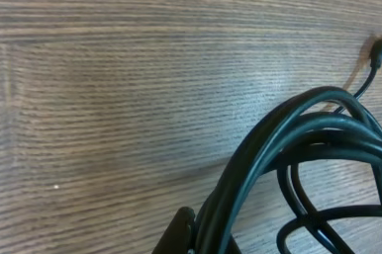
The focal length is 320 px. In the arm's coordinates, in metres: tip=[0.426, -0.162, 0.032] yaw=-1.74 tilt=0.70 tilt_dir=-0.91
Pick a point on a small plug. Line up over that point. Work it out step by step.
Small plug: pixel (379, 49)
Spot straight below the gripper: (145, 195)
Gap right in the image: about 0.165 m
Gap up in the image: about 0.082 m
Image right, in the arm's axes = (cos(yaw), sin(yaw)) = (cos(-1.74), sin(-1.74)) = (-0.168, -0.986)
Image up, in the arm's axes = (-sin(yaw), cos(yaw)) = (0.986, -0.168)
Move = gap right * image right + gap up * image up = 0.165 * (-0.168, -0.986) + 0.082 * (0.986, -0.168) = (0.053, -0.176) m
Target = tip + move = (0.426, -0.162) + (0.053, -0.176) = (0.479, -0.338) m
Distance to move = sqrt(0.053^2 + (-0.176)^2) = 0.184 m
Lined up already (within 0.02 m)? 0.184 >= 0.02, so no
